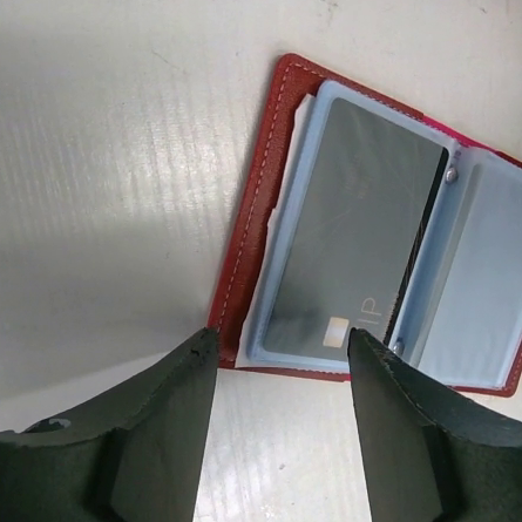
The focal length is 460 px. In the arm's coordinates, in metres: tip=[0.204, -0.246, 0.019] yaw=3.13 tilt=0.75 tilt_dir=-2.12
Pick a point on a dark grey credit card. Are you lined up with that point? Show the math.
Dark grey credit card: at (353, 231)
Going straight down, the gripper lands at: (269, 329)
Offset right in the image ≈ 0.034 m
Offset up in the image ≈ 0.031 m
Image right, in the arm's axes = (cos(yaw), sin(yaw)) = (cos(3.13), sin(3.13)) = (-1.000, 0.012)
Image up, in the arm's axes = (-sin(yaw), cos(yaw)) = (-0.012, -1.000)
Move = offset right × image right + offset up × image up = 0.034 × (-1.000, 0.012) + 0.031 × (-0.012, -1.000) = (-0.034, -0.031) m
New position = tip + move = (0.204, -0.246) + (-0.034, -0.031) = (0.170, -0.277) m
Length of the move = √((-0.034)² + (-0.031)²) = 0.046 m
Lined up (within 0.02 m)? 0.046 ≥ 0.02, so no
